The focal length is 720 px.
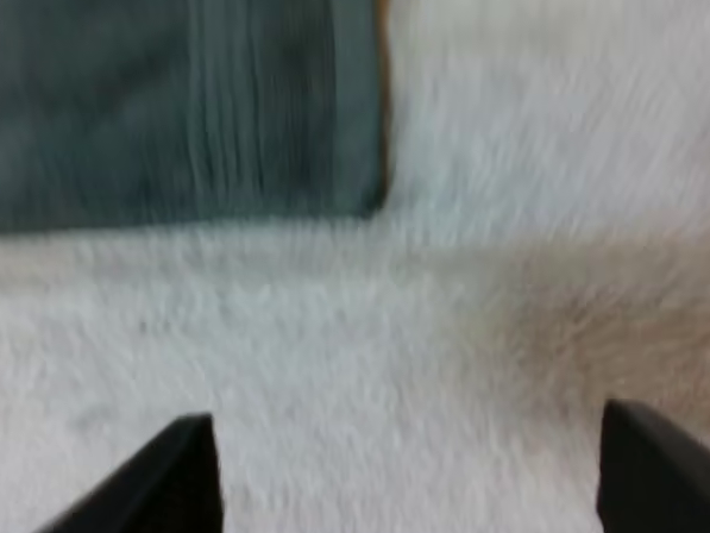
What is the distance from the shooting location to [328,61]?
0.707 ft

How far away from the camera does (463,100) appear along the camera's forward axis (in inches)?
8.15

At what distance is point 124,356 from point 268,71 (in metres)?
0.11

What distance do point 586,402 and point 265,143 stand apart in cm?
12.1

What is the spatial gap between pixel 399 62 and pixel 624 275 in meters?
0.09

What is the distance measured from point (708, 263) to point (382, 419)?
0.10 metres

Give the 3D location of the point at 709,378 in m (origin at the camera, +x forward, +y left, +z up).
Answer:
(0.189, -0.092, -0.029)

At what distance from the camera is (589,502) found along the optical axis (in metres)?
0.20

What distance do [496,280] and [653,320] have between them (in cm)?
4.3

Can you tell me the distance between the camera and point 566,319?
201mm

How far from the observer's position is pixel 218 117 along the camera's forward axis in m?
0.23

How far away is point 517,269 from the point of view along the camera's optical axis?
8.03 inches

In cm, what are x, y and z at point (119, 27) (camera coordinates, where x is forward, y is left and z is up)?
(23.8, 7.6, 7.7)

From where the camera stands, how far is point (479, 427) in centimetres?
21.1

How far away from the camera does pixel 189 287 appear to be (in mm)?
243

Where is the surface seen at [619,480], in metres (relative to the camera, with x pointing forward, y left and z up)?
(0.102, -0.037, -0.030)

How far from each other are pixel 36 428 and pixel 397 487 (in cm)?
13.9

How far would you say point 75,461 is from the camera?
264 mm
